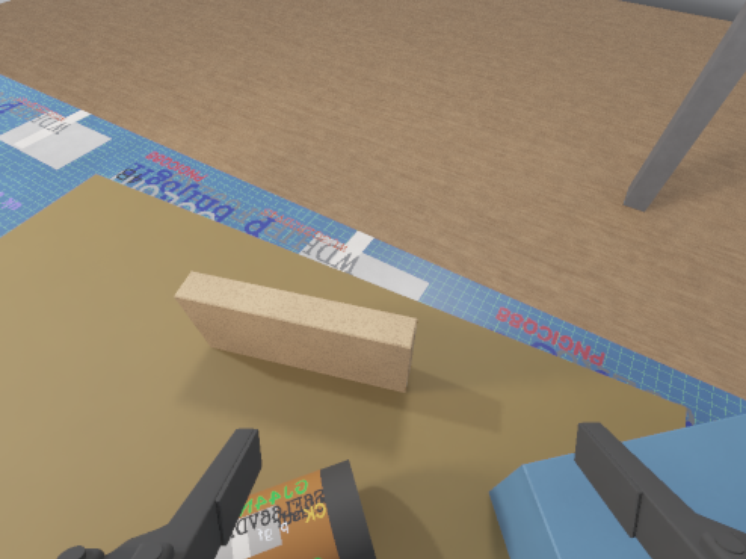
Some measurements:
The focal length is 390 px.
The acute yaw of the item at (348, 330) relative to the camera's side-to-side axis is 15°.
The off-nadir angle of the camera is 38°.
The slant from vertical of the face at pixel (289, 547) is 73°.
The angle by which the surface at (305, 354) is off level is 90°.
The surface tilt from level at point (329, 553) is 38°.
